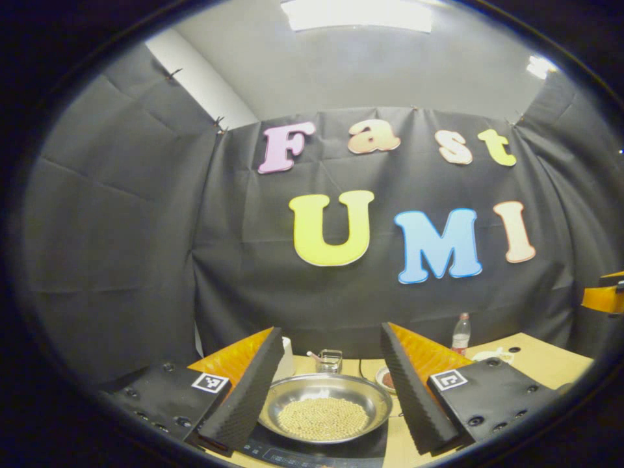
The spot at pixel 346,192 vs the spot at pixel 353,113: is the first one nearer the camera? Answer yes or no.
Yes

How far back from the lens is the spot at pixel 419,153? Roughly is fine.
Around 33 in.

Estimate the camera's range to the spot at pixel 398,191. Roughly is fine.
Looks like 32 in.

